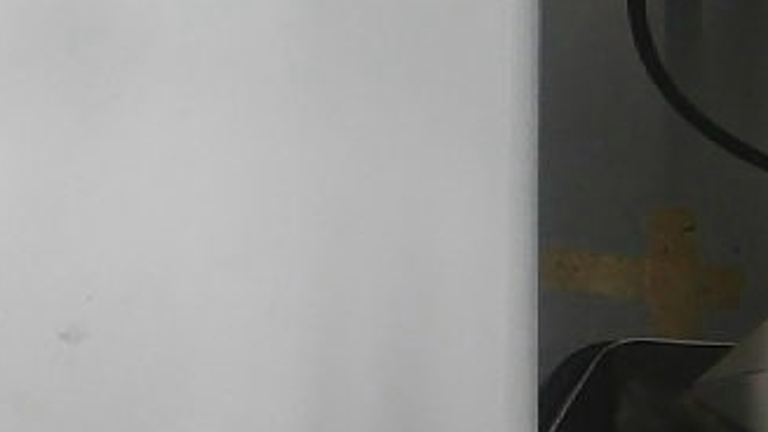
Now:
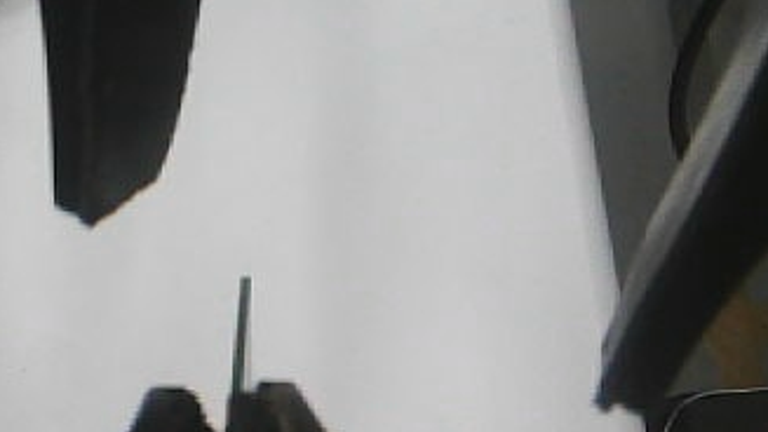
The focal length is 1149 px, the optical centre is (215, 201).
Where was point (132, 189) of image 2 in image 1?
moved
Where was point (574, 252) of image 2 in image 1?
[496, 63]
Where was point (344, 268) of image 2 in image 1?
[249, 50]
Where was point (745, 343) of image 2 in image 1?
[685, 302]
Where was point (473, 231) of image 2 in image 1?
[393, 29]
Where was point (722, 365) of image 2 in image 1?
[658, 320]
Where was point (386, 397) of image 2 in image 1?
[270, 184]
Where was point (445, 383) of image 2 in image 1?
[334, 177]
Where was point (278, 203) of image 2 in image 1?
out of view
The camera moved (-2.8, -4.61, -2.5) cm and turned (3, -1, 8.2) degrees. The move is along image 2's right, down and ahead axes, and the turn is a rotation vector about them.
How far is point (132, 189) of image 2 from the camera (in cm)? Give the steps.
In image 1: it moved, so can't triangulate
Depth by eye ≈ 14.2 cm
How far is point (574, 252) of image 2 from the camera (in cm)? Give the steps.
In image 1: (496, 63)
Lens distortion: small
Corrected for the turn = (496, 63) rotated by (-3, 1, -8.2) degrees = (497, 83)
Shift in y = 83 − 252 = -169 px
Pixels from centre = 83 − 201 = -118 px
Depth = (focal length × move down − pixels from centre × move ahead) / shift = (1149 × (-4.61) − (-118) × (-2.5)) / (-169) = (-5296.89 − 295) / (-169) = -5591.89 / (-169) = 33.1 cm
